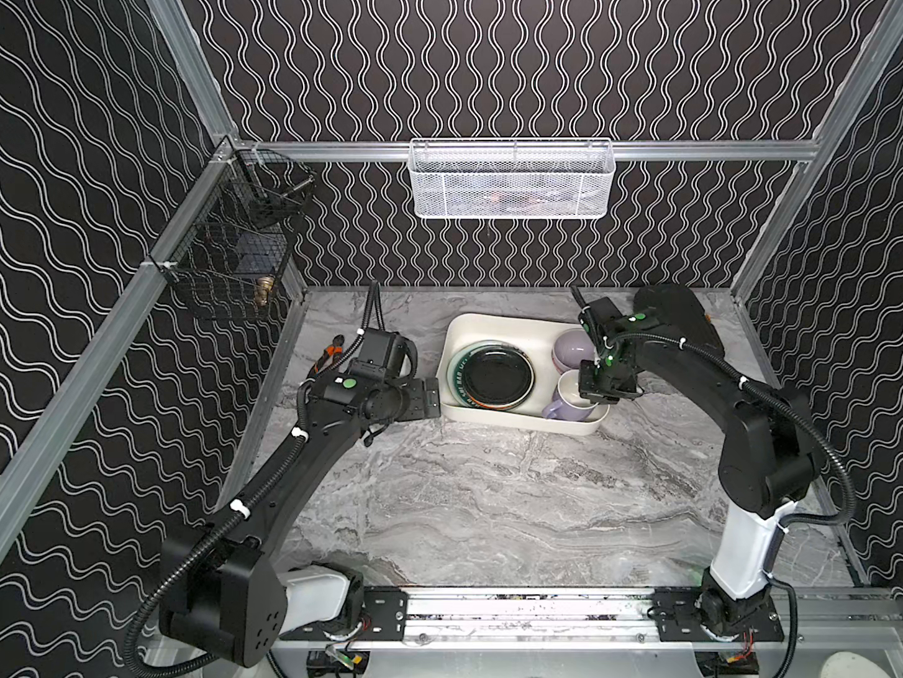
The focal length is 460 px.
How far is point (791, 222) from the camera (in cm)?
106.2
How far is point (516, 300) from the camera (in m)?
1.22
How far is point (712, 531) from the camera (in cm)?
84.8
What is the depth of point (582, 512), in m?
0.87
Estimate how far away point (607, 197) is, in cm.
92.8
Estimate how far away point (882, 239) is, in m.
0.79
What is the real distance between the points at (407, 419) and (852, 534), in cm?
86.5
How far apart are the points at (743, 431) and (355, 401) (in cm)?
43.6
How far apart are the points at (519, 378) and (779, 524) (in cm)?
54.2
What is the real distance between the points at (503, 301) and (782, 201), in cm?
67.9
